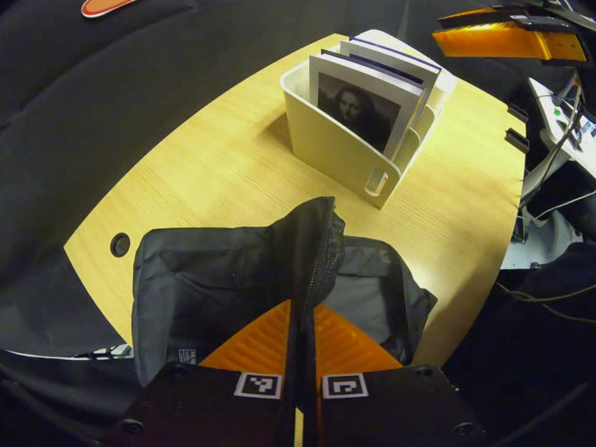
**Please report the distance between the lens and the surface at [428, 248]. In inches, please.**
16 in

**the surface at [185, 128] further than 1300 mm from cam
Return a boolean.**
false

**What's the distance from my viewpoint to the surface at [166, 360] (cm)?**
26 cm

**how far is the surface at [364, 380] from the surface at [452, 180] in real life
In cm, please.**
52 cm

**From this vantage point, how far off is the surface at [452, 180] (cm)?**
45 cm

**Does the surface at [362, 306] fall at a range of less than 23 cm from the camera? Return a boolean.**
false

